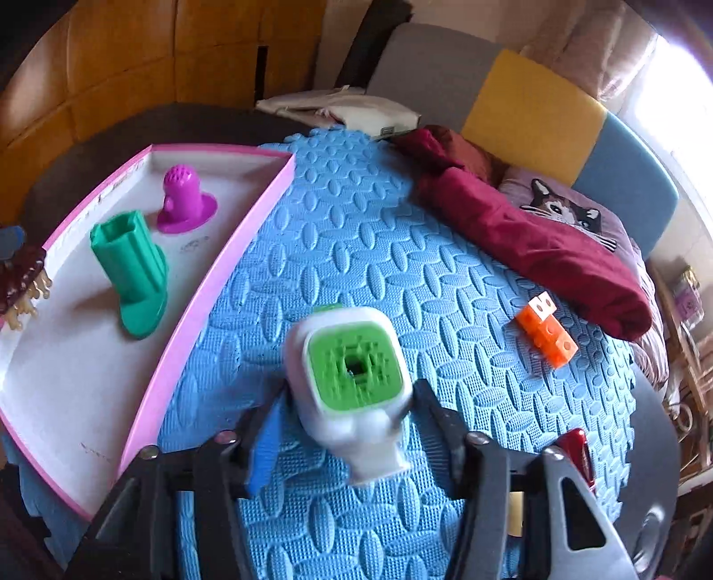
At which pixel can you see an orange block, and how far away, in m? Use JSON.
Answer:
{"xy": [546, 330], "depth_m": 0.177}

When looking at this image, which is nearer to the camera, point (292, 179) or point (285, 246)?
point (285, 246)

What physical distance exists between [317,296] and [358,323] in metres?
0.068

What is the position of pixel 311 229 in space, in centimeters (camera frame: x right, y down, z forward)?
(-3.1, -6.6, 21.1)

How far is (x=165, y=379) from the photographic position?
0.106m

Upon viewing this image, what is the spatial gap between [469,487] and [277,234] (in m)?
0.200

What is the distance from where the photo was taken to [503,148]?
623 millimetres

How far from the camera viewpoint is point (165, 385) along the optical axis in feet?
0.349

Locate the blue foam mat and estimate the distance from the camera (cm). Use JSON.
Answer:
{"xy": [357, 223], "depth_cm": 22.5}

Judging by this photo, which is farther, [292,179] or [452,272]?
[292,179]

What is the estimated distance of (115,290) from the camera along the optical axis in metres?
0.143

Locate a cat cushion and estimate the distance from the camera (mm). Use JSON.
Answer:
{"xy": [566, 210], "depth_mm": 465}

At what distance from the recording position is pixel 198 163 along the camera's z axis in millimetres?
227

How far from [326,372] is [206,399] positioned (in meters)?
0.075

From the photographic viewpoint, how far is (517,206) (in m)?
0.505

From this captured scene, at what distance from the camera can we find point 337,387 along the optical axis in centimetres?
10.3

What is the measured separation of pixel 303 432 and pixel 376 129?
605mm

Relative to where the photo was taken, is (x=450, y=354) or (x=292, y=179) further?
(x=292, y=179)

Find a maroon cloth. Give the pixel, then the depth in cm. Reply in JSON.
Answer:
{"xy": [535, 241], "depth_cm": 22.3}

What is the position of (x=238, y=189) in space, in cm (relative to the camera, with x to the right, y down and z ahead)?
(-10.4, -11.3, 22.1)

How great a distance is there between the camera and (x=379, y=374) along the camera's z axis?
0.108 m
